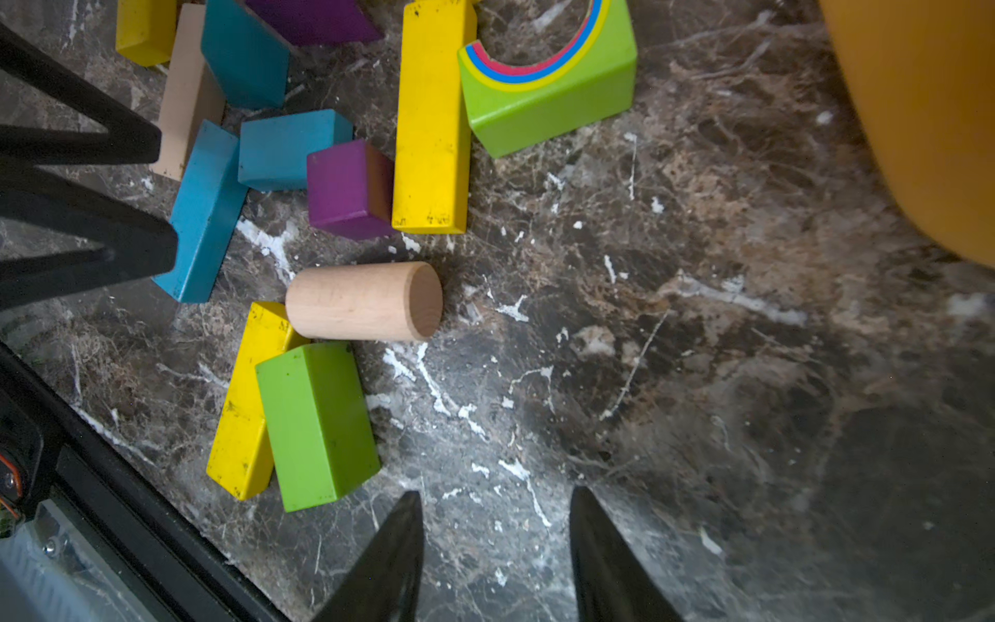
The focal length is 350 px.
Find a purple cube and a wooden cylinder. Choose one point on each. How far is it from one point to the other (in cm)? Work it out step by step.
Purple cube: pixel (350, 173), depth: about 13.9 cm
Wooden cylinder: pixel (381, 301), depth: about 13.3 cm
Offset in the image plane: about 5.0 cm
Depth offset = 13.9 - 13.3 = 0.6 cm
Distance = sqrt(offset in the image plane^2 + depth offset^2) = sqrt(5.0^2 + 0.6^2) = 5.0 cm
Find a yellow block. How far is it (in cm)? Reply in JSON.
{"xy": [440, 22], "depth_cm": 14.5}
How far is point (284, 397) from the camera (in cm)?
14.8
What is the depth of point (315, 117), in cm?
16.4
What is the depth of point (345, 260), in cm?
17.5
